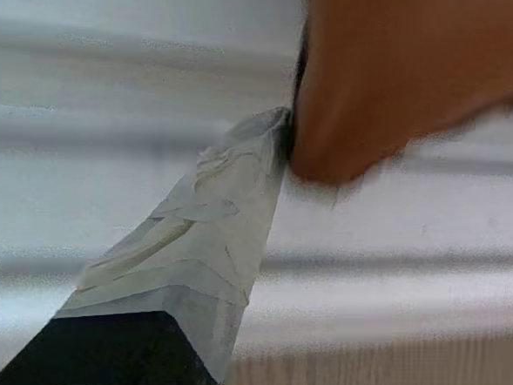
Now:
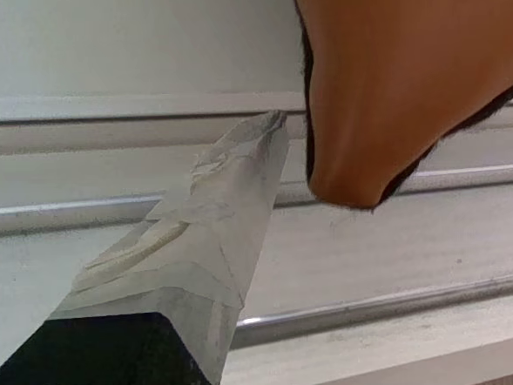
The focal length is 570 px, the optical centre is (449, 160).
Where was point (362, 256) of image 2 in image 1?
[335, 214]
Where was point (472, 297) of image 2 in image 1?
[427, 265]
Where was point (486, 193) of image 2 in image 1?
[458, 175]
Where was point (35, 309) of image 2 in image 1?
[39, 215]
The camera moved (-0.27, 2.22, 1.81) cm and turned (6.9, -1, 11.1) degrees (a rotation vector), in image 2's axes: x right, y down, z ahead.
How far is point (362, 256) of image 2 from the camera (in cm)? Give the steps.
Match in image 1: (335, 214)
Lens distortion: small
With the camera's turn undone = (335, 214) rotated by (-6.9, 1, -11.1) degrees = (362, 304)
Disparity in y = 304 - 256 = 48 px
Pixels from centre = 304 - 160 = 144 px
Depth = (focal length × move down - pixels from centre × move ahead) / disparity = (570 × 2.22 - 144 × 1.81) / 48 = (1265.4 - 260.64) / 48 = 1004.76 / 48 = 20.9 cm
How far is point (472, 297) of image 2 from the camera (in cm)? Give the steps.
Match in image 1: (427, 265)
Lens distortion: small
With the camera's turn undone = (427, 265) rotated by (-6.9, 1, -11.1) degrees = (464, 339)
Disparity in y = 339 - 297 = 42 px
Pixels from centre = 339 - 160 = 179 px
Depth = (focal length × move down - pixels from centre × move ahead) / disparity = (570 × 2.22 - 179 × 1.81) / 42 = (1265.4 - 323.99) / 42 = 941.41 / 42 = 22.4 cm
